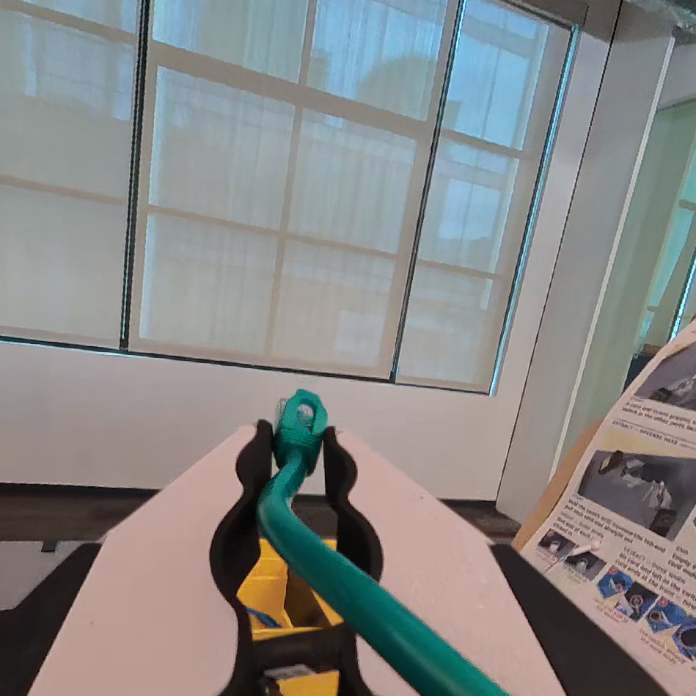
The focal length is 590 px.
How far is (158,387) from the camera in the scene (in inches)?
118.36

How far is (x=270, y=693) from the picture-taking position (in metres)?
0.360

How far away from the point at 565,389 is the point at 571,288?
59.2 centimetres

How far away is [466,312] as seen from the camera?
377.5 centimetres

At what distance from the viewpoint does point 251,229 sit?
3.228 meters

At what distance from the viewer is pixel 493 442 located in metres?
3.880

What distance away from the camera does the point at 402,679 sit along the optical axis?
0.065 metres

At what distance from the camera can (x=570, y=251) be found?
379.6 cm

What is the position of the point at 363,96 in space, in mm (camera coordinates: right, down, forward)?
(59, -1221, 3389)

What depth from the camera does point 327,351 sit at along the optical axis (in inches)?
135.49

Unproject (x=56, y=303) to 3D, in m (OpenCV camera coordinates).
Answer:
(-1.406, -0.188, 2.853)

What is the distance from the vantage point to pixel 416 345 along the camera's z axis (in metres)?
3.659

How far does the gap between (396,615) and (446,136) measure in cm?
373.2

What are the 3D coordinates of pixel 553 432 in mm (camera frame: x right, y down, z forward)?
(1224, 540, 3618)
